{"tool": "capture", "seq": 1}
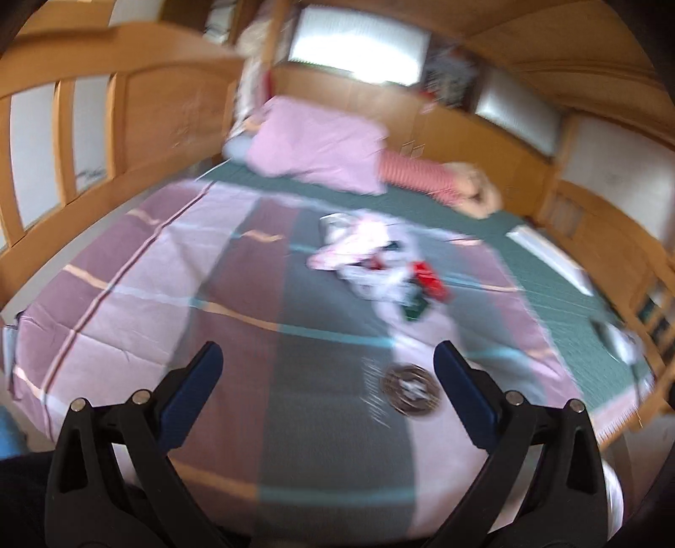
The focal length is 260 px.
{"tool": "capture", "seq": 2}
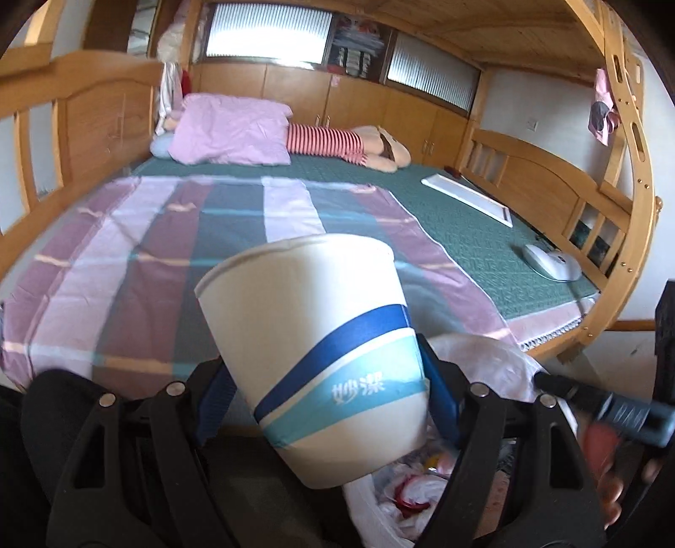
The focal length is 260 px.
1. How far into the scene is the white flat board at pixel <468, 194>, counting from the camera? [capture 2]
The depth is 1.230m.
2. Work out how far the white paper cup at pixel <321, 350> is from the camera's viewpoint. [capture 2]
0.078m or so.
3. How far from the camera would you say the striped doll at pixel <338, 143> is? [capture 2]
I'd estimate 1.154m.
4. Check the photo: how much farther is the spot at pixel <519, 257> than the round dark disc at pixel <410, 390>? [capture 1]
My estimate is 0.485m.
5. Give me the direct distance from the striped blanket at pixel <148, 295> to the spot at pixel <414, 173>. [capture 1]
It comes to 1.065m.
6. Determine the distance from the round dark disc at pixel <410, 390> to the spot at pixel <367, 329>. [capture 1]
roughly 0.106m
